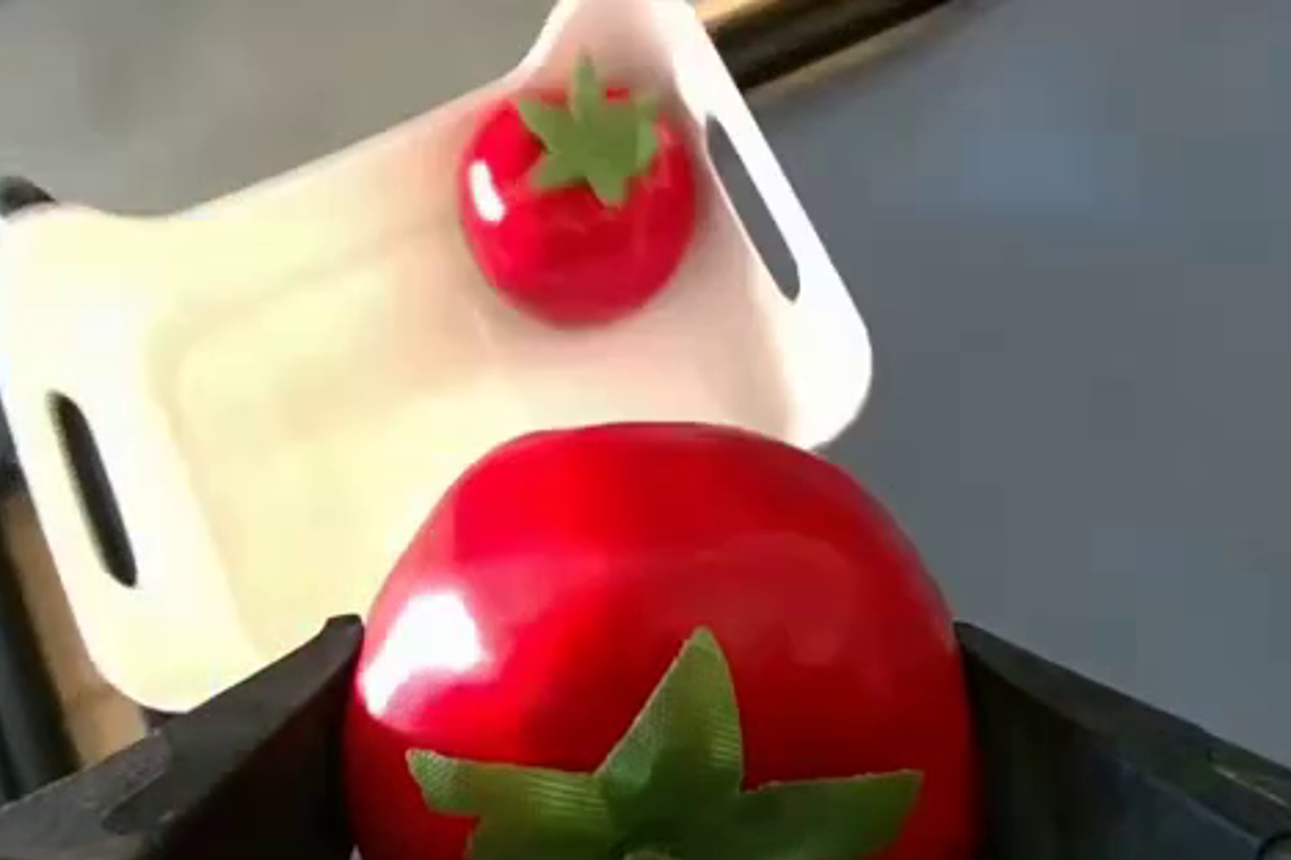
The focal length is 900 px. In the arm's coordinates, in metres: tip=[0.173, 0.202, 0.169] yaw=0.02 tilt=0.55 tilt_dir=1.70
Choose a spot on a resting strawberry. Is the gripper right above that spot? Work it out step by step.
Resting strawberry: at (575, 194)
Going straight down, the gripper lands at: (652, 661)
Gap right in the picture ≈ -0.016 m
Gap up in the picture ≈ 0.126 m
Picture right, in the arm's axes = (cos(yaw), sin(yaw)) = (cos(0.02), sin(0.02)) = (1.000, 0.020)
Picture up, in the arm's axes = (-sin(yaw), cos(yaw)) = (-0.020, 1.000)
Move = gap right × picture right + gap up × picture up = -0.016 × (1.000, 0.020) + 0.126 × (-0.020, 1.000) = (-0.019, 0.126) m
Goal = tip + move = (0.173, 0.202) + (-0.019, 0.126) = (0.154, 0.328) m
Length of the move = √((-0.019)² + 0.126²) = 0.127 m
Lined up (within 0.02 m)? 0.127 ≥ 0.02, so no
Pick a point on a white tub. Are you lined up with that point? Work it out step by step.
White tub: at (315, 414)
Going straight down, the gripper lands at: (652, 661)
Gap right in the picture ≈ -0.105 m
Gap up in the picture ≈ 0.085 m
Picture right, in the arm's axes = (cos(yaw), sin(yaw)) = (cos(0.02), sin(0.02)) = (1.000, 0.020)
Picture up, in the arm's axes = (-sin(yaw), cos(yaw)) = (-0.020, 1.000)
Move = gap right × picture right + gap up × picture up = -0.105 × (1.000, 0.020) + 0.085 × (-0.020, 1.000) = (-0.107, 0.083) m
Goal = tip + move = (0.173, 0.202) + (-0.107, 0.083) = (0.066, 0.285) m
Length of the move = √((-0.107)² + 0.083²) = 0.135 m
Lined up (within 0.02 m)? 0.135 ≥ 0.02, so no
